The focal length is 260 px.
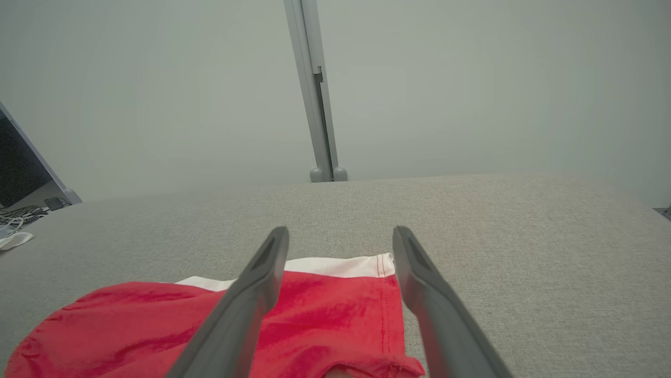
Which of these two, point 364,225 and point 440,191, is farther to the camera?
point 440,191

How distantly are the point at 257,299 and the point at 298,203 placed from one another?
1.020 feet

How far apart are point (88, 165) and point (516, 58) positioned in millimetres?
1302

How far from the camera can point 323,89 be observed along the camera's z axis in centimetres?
63.8

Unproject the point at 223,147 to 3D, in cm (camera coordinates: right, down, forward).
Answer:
(-33.3, -18.9, 77.2)

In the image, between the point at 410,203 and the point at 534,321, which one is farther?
the point at 410,203

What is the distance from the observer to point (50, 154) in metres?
0.867

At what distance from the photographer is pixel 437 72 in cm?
57.9

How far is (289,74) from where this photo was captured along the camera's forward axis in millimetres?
630

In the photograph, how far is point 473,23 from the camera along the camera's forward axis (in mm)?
517

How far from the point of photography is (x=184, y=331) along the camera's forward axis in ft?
0.630

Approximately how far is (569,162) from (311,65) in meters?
0.699

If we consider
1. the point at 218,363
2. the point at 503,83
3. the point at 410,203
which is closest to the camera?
the point at 218,363

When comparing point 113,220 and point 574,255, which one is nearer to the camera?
point 574,255

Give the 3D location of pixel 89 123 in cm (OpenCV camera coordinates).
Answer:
(-76.0, -27.0, 77.8)

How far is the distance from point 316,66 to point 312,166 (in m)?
0.267

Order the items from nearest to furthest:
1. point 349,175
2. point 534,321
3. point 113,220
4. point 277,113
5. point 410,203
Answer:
point 534,321
point 410,203
point 113,220
point 277,113
point 349,175

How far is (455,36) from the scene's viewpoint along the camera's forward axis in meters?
0.534

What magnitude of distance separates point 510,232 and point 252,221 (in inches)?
12.37

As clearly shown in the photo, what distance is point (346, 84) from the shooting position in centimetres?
62.3

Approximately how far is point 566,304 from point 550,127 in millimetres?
594

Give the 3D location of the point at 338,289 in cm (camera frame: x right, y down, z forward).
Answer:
(0.4, 7.0, 23.0)

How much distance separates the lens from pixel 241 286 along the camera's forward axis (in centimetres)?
7.8
